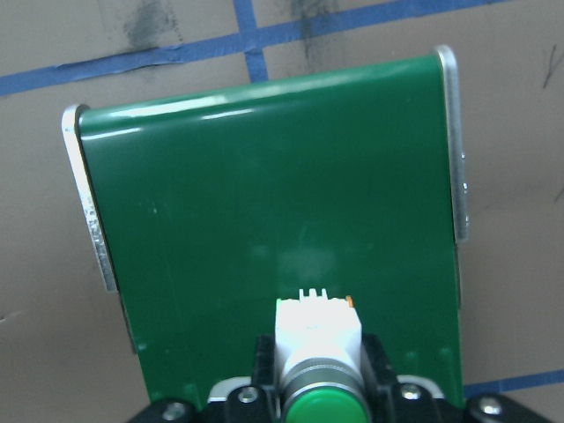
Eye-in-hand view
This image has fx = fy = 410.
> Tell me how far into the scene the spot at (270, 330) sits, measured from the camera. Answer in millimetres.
186mm, roughly.
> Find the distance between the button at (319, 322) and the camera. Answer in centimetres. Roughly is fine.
Maybe 15cm.
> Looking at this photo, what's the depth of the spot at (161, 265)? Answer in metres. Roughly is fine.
Estimated at 0.18m.
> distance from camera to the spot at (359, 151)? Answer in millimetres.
Roughly 169mm.
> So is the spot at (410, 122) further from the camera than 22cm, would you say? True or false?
False
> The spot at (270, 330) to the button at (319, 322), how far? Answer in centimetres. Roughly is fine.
Just about 4cm.
